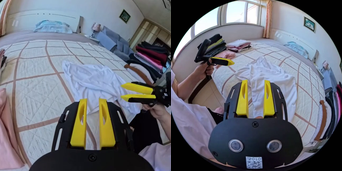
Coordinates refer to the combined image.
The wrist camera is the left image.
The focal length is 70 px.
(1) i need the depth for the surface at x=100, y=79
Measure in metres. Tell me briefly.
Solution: I'd estimate 0.387 m.
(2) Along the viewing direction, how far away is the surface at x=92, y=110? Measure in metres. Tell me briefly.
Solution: About 0.243 m.
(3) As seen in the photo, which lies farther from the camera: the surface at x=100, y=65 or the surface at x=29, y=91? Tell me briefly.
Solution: The surface at x=100, y=65 is further away.
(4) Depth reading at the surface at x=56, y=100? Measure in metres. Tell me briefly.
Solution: The surface at x=56, y=100 sits about 0.227 m away.
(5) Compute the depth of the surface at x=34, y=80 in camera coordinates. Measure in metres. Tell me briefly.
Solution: Around 0.257 m.
